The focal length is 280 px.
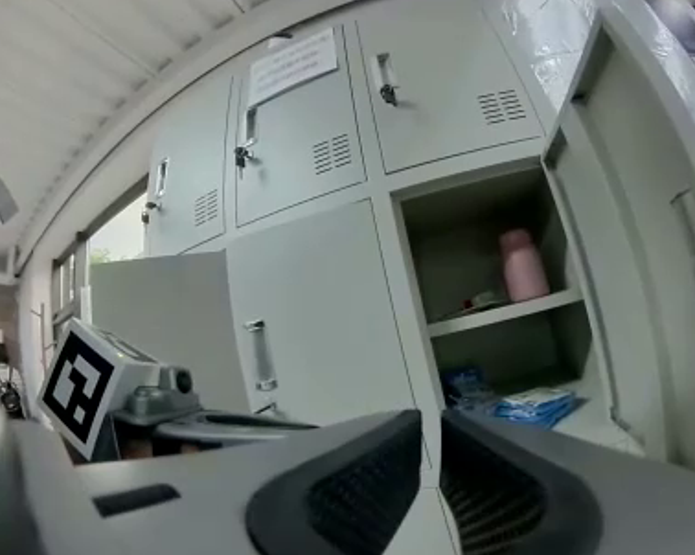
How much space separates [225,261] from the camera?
526 mm

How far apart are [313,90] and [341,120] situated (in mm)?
111

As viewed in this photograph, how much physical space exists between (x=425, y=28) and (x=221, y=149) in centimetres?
48.5

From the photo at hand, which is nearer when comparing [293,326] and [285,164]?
[293,326]

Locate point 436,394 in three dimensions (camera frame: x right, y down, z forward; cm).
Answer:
(11.7, 16.3, 35.2)

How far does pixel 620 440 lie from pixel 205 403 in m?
0.65

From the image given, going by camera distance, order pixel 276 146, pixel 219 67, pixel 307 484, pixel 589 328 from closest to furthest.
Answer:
pixel 307 484
pixel 589 328
pixel 276 146
pixel 219 67

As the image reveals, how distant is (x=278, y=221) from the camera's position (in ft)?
1.59

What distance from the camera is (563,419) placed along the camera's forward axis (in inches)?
12.69

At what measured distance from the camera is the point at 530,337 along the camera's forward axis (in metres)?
0.61

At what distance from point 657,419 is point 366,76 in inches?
26.77

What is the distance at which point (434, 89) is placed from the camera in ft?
1.32

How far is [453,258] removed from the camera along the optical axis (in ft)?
2.29

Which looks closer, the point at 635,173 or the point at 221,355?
the point at 635,173

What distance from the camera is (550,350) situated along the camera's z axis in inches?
22.94

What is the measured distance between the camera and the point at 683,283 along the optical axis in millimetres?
116

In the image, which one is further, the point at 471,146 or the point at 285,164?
the point at 285,164

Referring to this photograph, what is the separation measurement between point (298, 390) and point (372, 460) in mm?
379

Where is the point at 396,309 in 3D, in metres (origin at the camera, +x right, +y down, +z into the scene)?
(0.067, 0.045, 0.384)

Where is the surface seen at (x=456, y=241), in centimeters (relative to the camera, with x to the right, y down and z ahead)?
(28.7, -9.8, 69.6)

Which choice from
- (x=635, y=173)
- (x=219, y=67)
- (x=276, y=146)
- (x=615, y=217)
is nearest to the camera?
(x=635, y=173)

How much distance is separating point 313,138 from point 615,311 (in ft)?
1.77

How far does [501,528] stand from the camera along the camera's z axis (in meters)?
0.06
